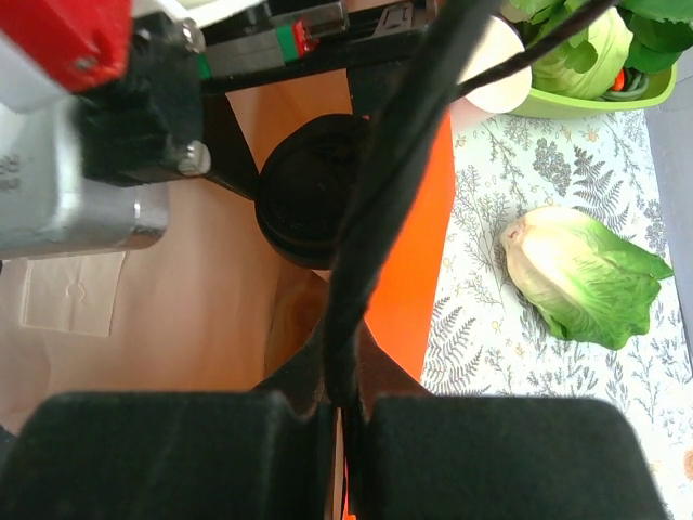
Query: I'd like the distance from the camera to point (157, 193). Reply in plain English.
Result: Depth: 7.9cm.
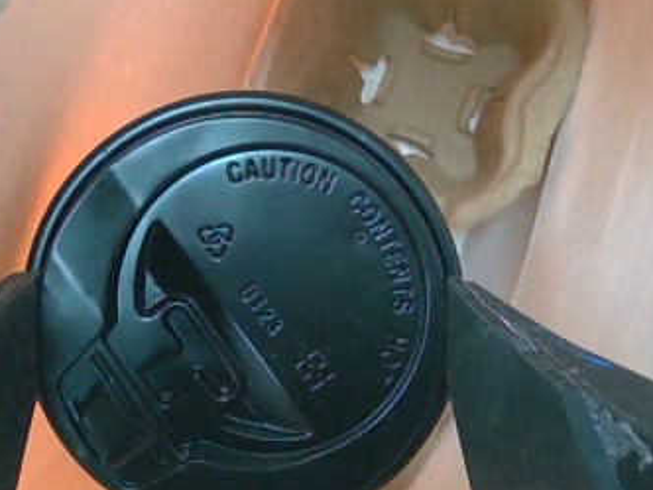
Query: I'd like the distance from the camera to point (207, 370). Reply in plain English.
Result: Depth: 13.9cm.
